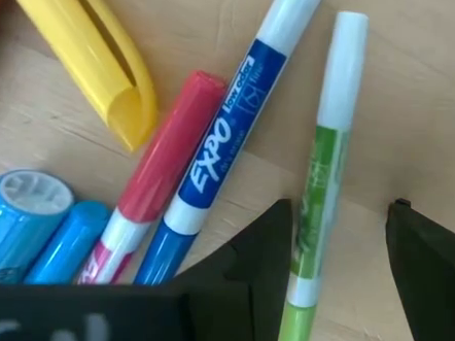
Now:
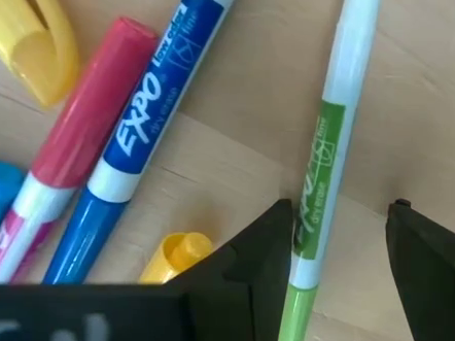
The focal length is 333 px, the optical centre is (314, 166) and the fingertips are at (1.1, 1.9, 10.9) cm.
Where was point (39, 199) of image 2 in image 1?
[123, 232]
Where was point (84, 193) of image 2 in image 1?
[161, 226]
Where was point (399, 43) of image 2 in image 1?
[448, 76]
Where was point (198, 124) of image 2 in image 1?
[261, 161]
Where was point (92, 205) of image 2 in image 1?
[167, 237]
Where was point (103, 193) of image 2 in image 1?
[177, 226]
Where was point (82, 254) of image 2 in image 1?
[158, 280]
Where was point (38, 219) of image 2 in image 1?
[121, 251]
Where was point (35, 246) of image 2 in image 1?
[118, 274]
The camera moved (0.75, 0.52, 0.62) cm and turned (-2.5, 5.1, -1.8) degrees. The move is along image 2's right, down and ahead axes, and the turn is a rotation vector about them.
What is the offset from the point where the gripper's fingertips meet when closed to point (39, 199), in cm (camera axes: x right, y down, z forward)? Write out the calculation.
In image 1: (123, 232)
Lens distortion: small
With the camera's turn undone = (123, 232) rotated by (2.5, -5.1, 1.8) degrees = (81, 214)
Parallax in x = 81 - 39 = 42 px
Pixels from centre = 81 - 314 = -233 px
Depth = (focal length * move right - pixels from centre * move ahead) / parallax = (333 * 0.75 - (-233) * 0.62) / 42 = (249.75 - (-144.46)) / 42 = 394.21 / 42 = 9.4 cm
Right of the camera = (x - centre x) * depth / focal length = (39 - 314) * 9.4 / 333 = -7.8 cm
Down from the camera = (y - centre y) * depth / focal length = (199 - 166) * 9.4 / 333 = 0.9 cm
Offset = (right, down, depth) - fingertips = (-7.8, 0.9, 9.4) - (1.1, 1.9, 10.9) = (-8.9, -1.0, -1.5) cm
Between the fingers? no
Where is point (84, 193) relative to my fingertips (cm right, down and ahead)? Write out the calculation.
In image 1: (161, 226)
Lens distortion: small
With the camera's turn undone = (161, 226) rotated by (2.5, -5.1, 1.8) degrees = (123, 208)
Parallax in x = 123 - 84 = 39 px
Pixels from centre = 123 - 314 = -191 px
Depth = (focal length * move right - pixels from centre * move ahead) / parallax = (333 * 0.75 - (-191) * 0.62) / 39 = (249.75 - (-118.42)) / 39 = 368.17 / 39 = 9.4 cm
Right of the camera = (x - centre x) * depth / focal length = (84 - 314) * 9.4 / 333 = -6.5 cm
Down from the camera = (y - centre y) * depth / focal length = (193 - 166) * 9.4 / 333 = 0.8 cm
Offset = (right, down, depth) - fingertips = (-6.5, 0.8, 9.4) - (1.1, 1.9, 10.9) = (-7.6, -1.1, -1.5) cm
Between the fingers? no
